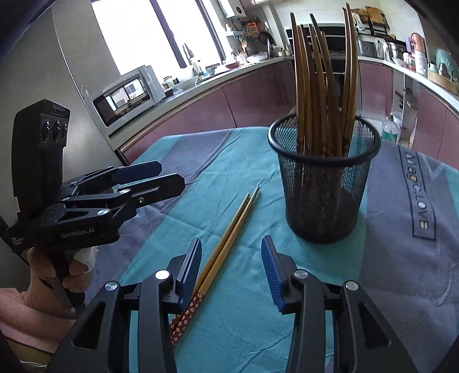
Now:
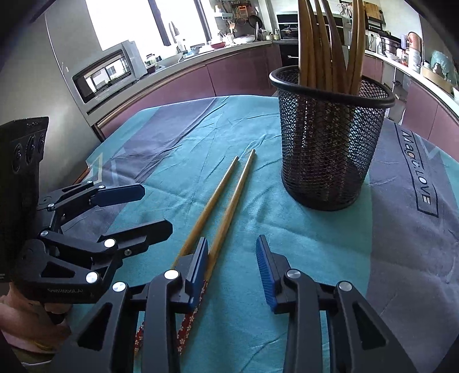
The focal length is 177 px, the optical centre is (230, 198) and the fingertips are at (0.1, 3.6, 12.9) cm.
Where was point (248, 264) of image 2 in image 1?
[252, 288]
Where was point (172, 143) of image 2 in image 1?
[192, 177]
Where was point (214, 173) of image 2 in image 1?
[228, 209]
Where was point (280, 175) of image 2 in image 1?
[284, 211]
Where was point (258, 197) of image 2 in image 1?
[264, 231]
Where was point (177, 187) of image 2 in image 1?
[197, 220]
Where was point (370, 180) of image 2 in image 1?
[366, 211]
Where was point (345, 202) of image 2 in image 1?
[339, 235]
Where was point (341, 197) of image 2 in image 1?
[335, 231]
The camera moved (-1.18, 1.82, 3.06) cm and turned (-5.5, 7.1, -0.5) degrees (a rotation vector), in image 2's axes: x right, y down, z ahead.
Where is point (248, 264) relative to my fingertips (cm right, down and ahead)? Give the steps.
Match in image 1: (252, 288)
Lens distortion: large, but it mostly cancels out here
Without the rotation = (252, 288) rotated by (5.5, -7.1, 0.5) degrees = (229, 267)
Disparity in x = 229 - 248 = -19 px
Pixels from centre = 229 - 230 = -1 px
Depth = (focal length * move right - pixels from centre * move ahead) / disparity = (177 * (-1.18) - (-1) * 3.06) / (-19) = (-208.86 - (-3.06)) / (-19) = -205.8 / (-19) = 10.8 cm
Right of the camera ≈ 1.1 cm
Down from the camera ≈ 4.3 cm
Offset = (right, down, depth) - fingertips = (1.1, 4.3, 10.8) - (0.1, 3.6, 12.9) = (1.0, 0.7, -2.1) cm
Between the fingers? yes
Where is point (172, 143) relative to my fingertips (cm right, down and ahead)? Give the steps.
Match in image 1: (192, 177)
Lens distortion: too large to triangulate
Estimated depth ≈ 24.3 cm
Right of the camera ≈ -8.7 cm
Down from the camera ≈ -8.1 cm
Offset = (right, down, depth) - fingertips = (-8.7, -8.1, 24.3) - (0.1, 3.6, 12.9) = (-8.8, -11.7, 11.4) cm
Between the fingers? no
